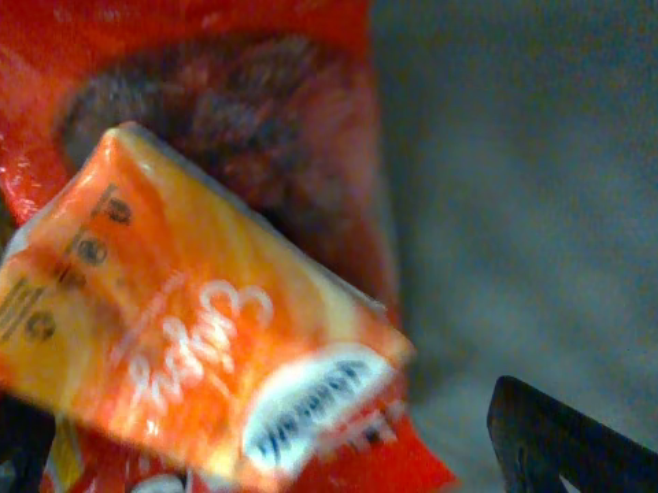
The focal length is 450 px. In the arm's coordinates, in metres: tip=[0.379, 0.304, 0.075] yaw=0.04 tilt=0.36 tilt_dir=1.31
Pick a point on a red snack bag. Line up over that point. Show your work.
Red snack bag: pixel (240, 76)
Going straight down, the gripper lands at: (270, 404)
Offset right in the picture ≈ -0.006 m
Offset up in the picture ≈ 0.071 m
Picture right, in the arm's axes = (cos(yaw), sin(yaw)) = (cos(0.04), sin(0.04)) = (0.999, 0.040)
Picture up, in the arm's axes = (-sin(yaw), cos(yaw)) = (-0.040, 0.999)
Move = offset right * picture right + offset up * picture up = -0.006 * (0.999, 0.040) + 0.071 * (-0.040, 0.999) = (-0.009, 0.071) m
Goal = tip + move = (0.379, 0.304) + (-0.009, 0.071) = (0.370, 0.375) m
Length of the move = sqrt((-0.009)^2 + 0.071^2) = 0.072 m
Lined up before moving (within 0.02 m)? 0.072 >= 0.02, so no
